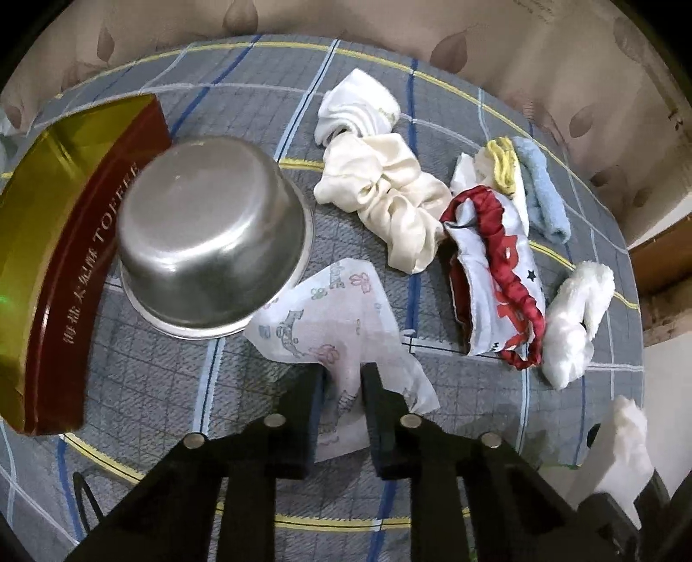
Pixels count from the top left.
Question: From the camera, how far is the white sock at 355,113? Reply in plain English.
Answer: The depth of the white sock at 355,113 is 5.8 inches.

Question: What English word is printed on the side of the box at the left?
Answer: TOFFEE

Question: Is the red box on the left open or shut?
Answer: open

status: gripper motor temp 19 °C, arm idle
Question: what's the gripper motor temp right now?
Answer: The gripper motor is at 19 °C.

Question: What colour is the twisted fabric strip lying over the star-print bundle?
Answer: dark red

